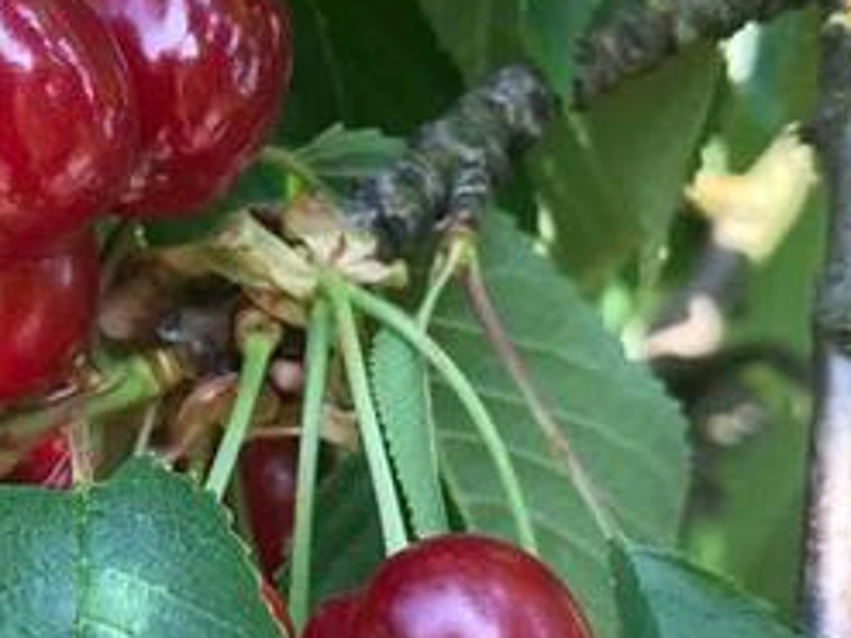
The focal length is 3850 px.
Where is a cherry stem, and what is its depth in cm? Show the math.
Pixel: (308, 460)
Endpoints: (294, 629), (318, 298)
Span in pixels = √((318 - 294)² + (629 - 298)²) = 332 px
Actual span ≈ 2.7 cm
Distance from the camera = focal length · actual span / span in pixels = 3850 · 2.7 / 332 = 31.3 cm
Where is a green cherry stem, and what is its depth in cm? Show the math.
Pixel: (370, 422)
Endpoints: (335, 281), (401, 550)
Span in pixels = √((401 - 335)² + (550 - 281)²) = 277 px
Actual span ≈ 2.2 cm
Distance from the camera = focal length · actual span / span in pixels = 3850 · 2.2 / 277 = 30.6 cm
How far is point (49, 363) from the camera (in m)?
0.306
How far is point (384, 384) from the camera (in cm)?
31.2
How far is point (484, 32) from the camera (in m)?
0.391
